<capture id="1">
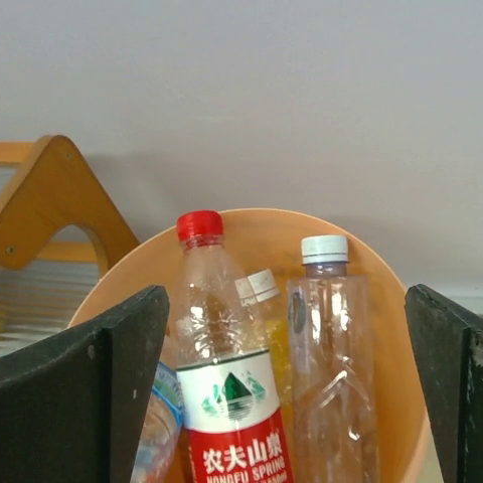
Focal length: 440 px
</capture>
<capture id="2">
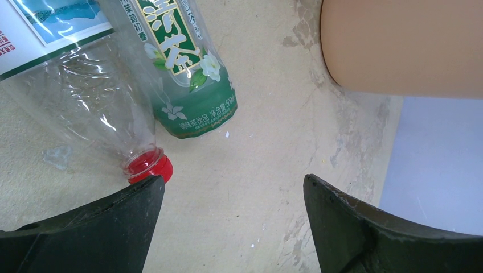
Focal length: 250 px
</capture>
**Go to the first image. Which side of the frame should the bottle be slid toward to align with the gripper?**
left

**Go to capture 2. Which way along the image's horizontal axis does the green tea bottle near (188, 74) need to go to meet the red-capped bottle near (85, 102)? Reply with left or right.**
left

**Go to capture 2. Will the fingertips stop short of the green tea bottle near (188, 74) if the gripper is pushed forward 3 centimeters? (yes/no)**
Yes.

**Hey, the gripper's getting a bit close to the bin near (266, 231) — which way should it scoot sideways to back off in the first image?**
right

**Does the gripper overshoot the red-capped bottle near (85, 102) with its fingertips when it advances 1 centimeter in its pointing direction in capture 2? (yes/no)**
No.

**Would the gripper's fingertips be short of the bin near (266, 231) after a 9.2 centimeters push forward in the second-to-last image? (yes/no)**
Yes.

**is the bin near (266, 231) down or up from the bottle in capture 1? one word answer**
up

